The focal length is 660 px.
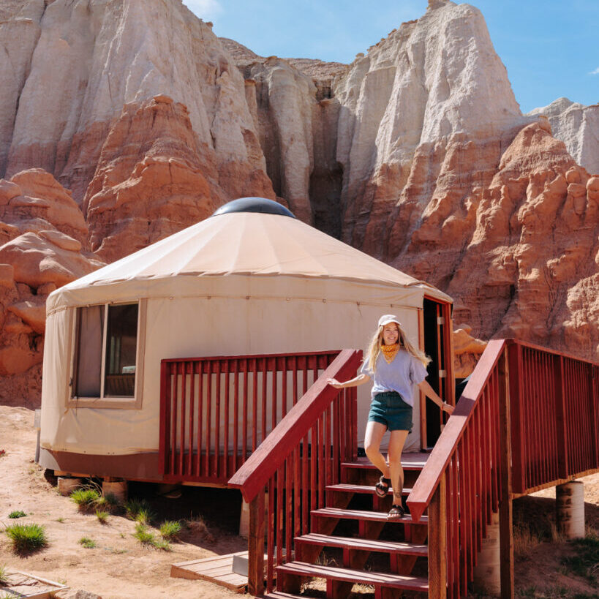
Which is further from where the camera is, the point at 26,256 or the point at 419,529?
the point at 26,256

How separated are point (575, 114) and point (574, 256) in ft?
80.3

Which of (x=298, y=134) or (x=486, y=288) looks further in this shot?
(x=298, y=134)

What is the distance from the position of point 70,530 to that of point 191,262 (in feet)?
9.93

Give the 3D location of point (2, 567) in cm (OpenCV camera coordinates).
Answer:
(-199, 180, 440)

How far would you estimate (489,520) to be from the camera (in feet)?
15.7

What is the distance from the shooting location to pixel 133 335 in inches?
300

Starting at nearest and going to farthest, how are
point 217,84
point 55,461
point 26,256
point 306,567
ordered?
point 306,567, point 55,461, point 26,256, point 217,84

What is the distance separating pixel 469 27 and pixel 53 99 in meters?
20.1

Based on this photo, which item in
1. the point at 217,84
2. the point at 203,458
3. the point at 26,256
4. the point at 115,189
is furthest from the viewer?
the point at 217,84

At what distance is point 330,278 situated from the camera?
7211 mm

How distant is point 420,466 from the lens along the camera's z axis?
4.98 metres

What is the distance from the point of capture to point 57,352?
8008 millimetres

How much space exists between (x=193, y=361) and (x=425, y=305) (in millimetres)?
3661

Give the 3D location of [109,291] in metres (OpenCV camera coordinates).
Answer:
(-2.13, -0.09, 7.38)

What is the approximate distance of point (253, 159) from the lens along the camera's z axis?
32.3 m

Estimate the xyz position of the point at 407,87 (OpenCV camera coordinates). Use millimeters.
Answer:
(5565, -10905, 33812)

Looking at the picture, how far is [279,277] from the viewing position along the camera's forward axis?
7094 millimetres

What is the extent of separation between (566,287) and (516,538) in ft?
64.3

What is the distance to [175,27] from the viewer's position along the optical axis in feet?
101

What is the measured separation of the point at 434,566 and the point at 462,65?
31542 millimetres

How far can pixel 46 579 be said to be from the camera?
4.27 m
